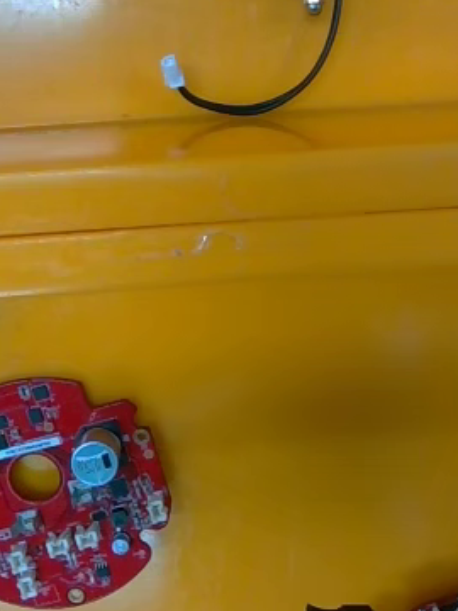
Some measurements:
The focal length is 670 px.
Q1. From this vantage point, how far off is the surface at (351, 156) (centimetres)? A rough figure will do. Number only.
A1. 16

Q2. What distance separates the surface at (201, 403) from the camera (centimetres)? A rough figure will do. Number only.
A2. 24

Q3. Estimate depth: the surface at (324, 19). In centimetres, please. A rough figure will do. Number only.
A3. 21

Q4. Determine the distance from the surface at (404, 496) to the surface at (357, 559). In centimetres, please. A rough figure will do. Number only.
A4. 3

Q5. The surface at (85, 141) is how far from the camera (centimetres)? A rough figure will do. Number only.
A5. 19

Q6. What's the as-the-crow-flies distance from the surface at (85, 141) to the surface at (324, 19) (centimetres)? A rough figure will do. Number only.
A6. 8

Q7. how far away is the surface at (404, 496) from the camera in this shot
In centimetres, please. A rough figure will do. Number only.
A7. 27

